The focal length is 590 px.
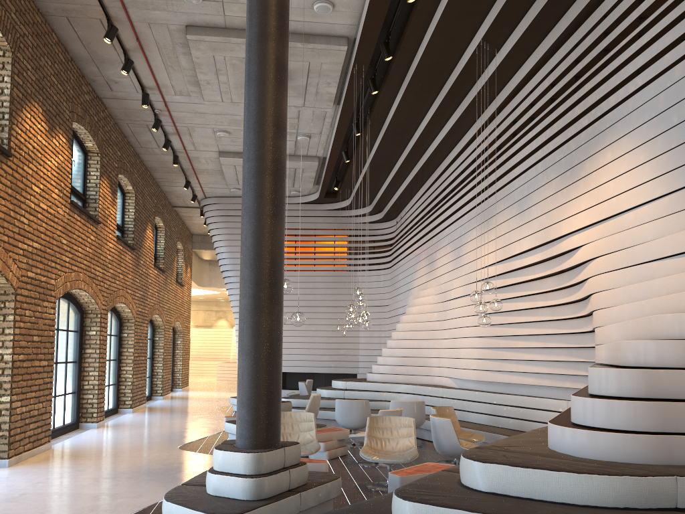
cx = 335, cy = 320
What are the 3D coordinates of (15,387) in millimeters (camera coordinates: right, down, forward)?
(-4111, 852, 7579)

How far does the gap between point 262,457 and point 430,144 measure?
8547mm

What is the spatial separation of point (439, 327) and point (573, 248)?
504 cm

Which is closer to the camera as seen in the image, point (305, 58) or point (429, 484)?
point (429, 484)

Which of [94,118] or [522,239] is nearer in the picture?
[522,239]

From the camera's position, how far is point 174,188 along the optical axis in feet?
55.5

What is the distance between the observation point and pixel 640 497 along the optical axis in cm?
296

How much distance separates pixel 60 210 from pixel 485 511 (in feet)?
27.2

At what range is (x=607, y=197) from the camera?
19.2 feet

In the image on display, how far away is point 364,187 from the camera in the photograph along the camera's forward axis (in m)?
15.2

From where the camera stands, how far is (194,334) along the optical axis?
36.0m

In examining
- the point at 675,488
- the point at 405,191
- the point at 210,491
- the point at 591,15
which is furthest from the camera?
the point at 405,191

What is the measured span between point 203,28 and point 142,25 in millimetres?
867

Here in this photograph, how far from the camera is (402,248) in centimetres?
1521

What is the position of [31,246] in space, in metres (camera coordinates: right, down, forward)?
(-4.14, -1.01, 8.03)

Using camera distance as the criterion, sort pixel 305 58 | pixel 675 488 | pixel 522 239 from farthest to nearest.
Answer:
1. pixel 305 58
2. pixel 522 239
3. pixel 675 488

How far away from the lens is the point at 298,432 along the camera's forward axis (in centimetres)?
730

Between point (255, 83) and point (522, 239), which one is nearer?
point (255, 83)

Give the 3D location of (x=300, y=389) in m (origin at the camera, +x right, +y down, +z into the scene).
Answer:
(-0.88, 1.71, 14.78)

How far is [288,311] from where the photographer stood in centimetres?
1775

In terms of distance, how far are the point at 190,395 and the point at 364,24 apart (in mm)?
14312

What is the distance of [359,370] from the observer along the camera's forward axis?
56.8 feet

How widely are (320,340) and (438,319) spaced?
654cm
